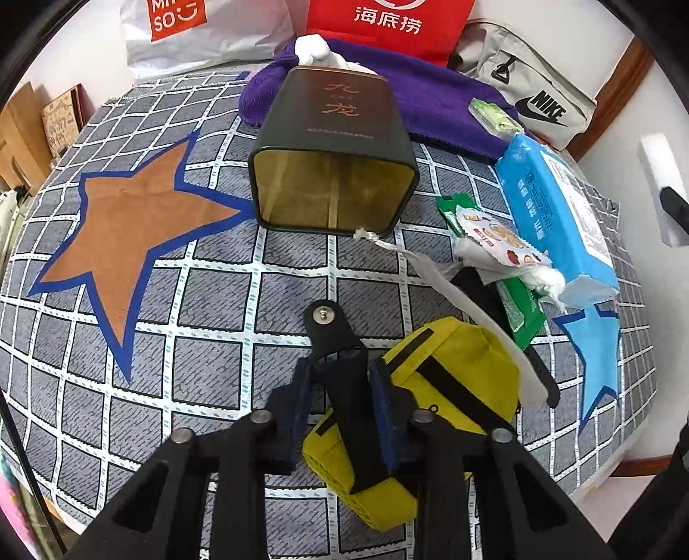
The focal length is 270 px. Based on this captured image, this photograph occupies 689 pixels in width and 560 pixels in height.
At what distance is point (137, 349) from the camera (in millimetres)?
110

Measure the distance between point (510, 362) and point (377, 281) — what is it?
8.5 cm

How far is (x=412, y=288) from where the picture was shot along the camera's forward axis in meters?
0.152

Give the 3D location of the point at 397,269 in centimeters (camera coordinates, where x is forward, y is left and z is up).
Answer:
(15.4, -3.4, 1.8)

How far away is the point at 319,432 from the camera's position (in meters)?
0.104

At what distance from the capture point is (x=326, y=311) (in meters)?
0.134

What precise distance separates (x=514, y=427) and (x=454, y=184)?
0.196m

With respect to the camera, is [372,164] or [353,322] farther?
[353,322]

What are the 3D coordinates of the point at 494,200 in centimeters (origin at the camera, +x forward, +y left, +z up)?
(20.4, -14.3, 9.2)

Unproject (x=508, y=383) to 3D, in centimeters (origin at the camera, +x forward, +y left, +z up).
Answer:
(10.1, -7.8, -3.9)

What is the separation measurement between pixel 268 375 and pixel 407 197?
11.2 cm

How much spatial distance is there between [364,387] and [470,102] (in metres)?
0.420

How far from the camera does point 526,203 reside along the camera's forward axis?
180mm

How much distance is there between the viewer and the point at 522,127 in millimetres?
234

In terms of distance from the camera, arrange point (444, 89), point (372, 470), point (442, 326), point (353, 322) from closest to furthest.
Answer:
point (372, 470) < point (442, 326) < point (353, 322) < point (444, 89)

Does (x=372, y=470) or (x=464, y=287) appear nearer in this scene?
(x=372, y=470)

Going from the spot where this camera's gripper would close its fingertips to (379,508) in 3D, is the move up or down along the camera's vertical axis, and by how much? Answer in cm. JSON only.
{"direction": "down", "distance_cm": 5.3}

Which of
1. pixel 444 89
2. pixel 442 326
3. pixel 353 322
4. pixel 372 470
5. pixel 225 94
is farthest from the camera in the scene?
pixel 444 89

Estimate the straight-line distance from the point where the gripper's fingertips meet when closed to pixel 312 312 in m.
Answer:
0.031

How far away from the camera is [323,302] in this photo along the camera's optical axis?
13.7cm

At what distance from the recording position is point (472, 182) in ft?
0.669

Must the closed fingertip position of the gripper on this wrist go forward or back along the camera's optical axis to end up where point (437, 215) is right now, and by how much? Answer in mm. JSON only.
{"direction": "forward", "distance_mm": 47}

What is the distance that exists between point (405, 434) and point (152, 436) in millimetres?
122

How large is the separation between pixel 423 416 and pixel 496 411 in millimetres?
58

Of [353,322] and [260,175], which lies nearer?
[260,175]

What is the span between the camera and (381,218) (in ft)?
0.468

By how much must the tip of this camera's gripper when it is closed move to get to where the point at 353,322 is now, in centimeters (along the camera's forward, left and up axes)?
(0.7, -0.7, 2.3)
